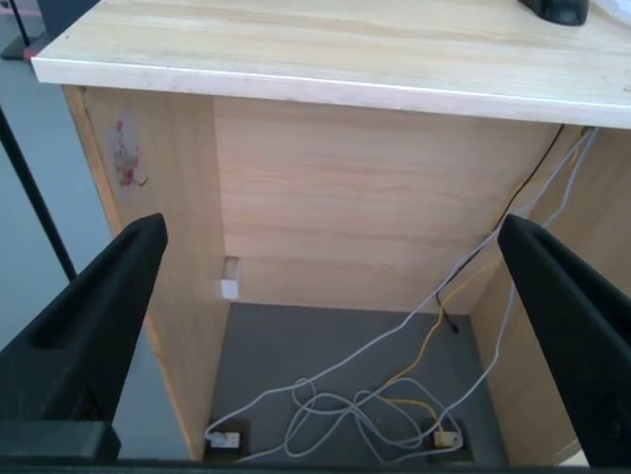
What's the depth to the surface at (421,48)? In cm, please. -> 37 cm
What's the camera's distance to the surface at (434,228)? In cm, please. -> 113 cm
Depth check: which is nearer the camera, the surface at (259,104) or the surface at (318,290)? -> the surface at (259,104)
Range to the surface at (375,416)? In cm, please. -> 116 cm
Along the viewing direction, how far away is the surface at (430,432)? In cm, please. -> 115 cm
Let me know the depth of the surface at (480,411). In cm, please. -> 120 cm
